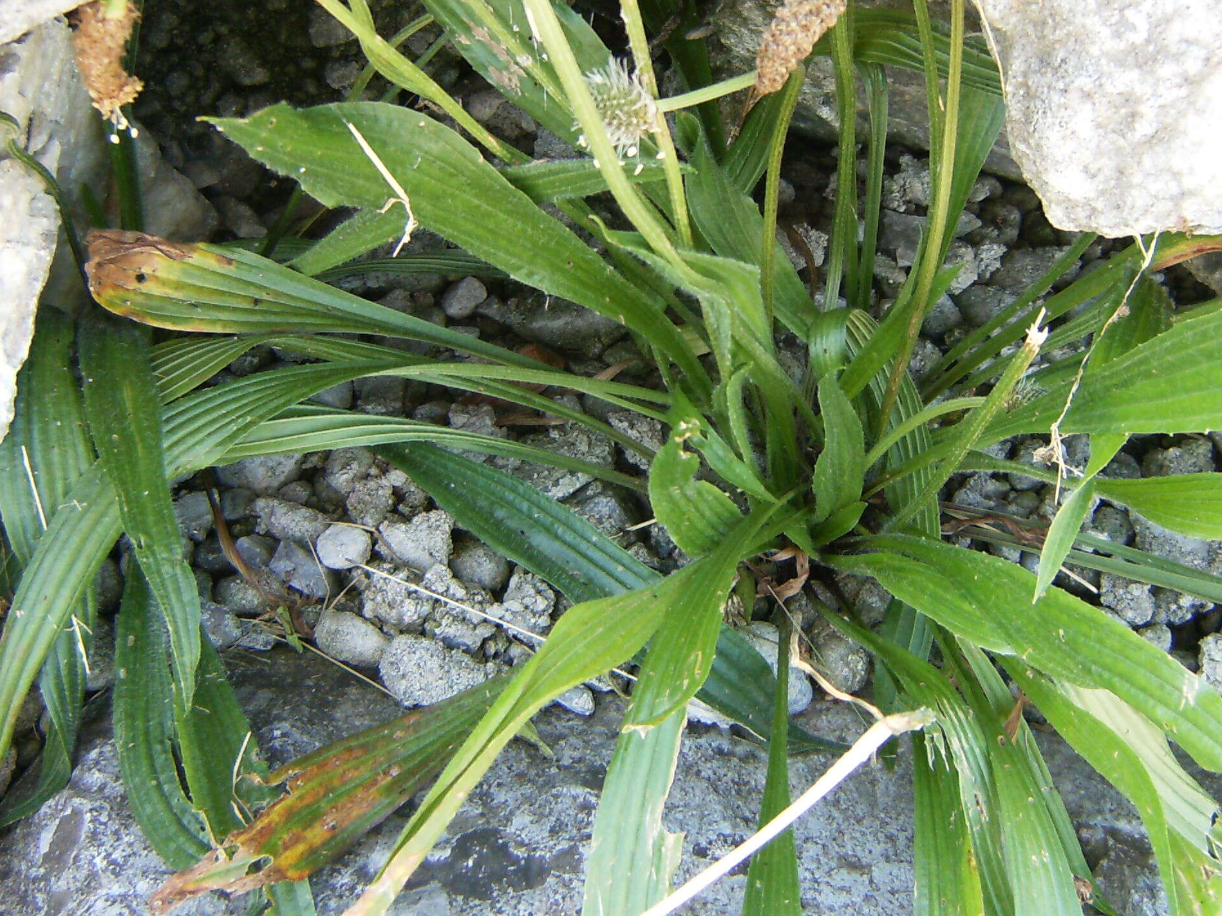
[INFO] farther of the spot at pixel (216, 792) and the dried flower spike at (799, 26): The spot at pixel (216, 792).
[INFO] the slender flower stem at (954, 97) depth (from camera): 0.245 metres.
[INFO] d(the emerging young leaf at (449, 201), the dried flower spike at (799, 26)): 0.076 metres.
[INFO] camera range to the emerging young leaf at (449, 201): 0.258 metres.
